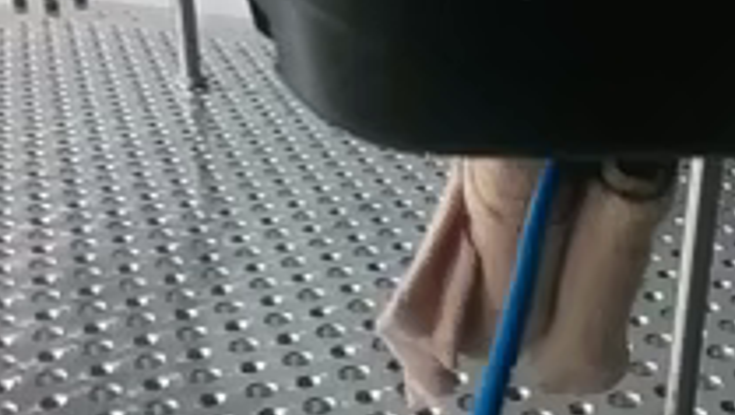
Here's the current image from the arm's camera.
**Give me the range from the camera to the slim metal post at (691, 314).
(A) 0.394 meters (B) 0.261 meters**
B

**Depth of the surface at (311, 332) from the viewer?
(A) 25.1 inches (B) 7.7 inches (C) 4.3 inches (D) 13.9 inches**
D

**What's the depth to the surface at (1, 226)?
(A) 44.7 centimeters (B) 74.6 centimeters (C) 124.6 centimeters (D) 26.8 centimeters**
A

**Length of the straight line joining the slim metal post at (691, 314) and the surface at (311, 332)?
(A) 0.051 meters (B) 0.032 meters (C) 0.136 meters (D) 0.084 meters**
C

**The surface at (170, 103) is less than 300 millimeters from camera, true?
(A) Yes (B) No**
B

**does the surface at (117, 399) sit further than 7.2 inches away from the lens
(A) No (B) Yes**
B

